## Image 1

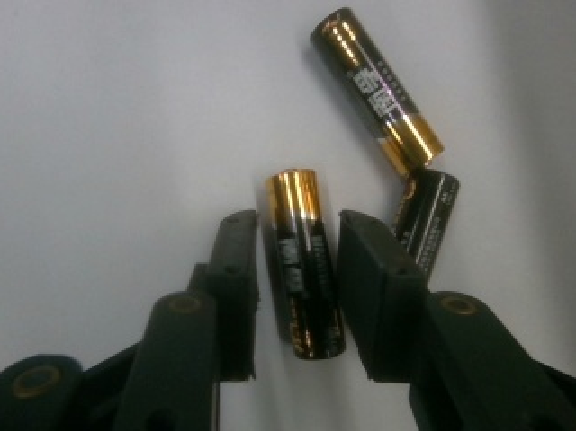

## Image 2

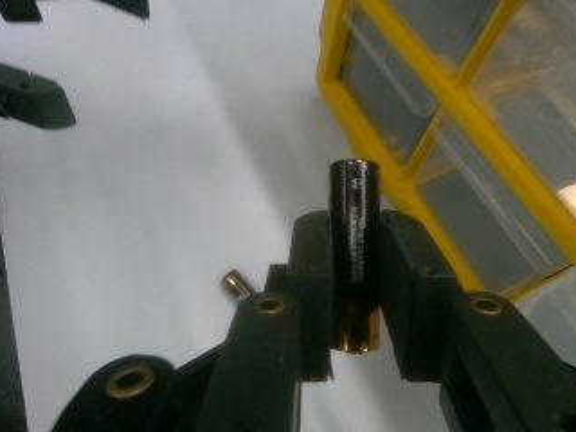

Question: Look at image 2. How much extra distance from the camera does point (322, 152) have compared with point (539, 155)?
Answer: 149 millimetres

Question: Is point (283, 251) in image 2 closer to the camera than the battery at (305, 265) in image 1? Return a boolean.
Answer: false

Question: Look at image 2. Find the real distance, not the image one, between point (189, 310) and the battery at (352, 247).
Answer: 202 millimetres

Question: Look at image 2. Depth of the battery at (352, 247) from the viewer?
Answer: 90 millimetres

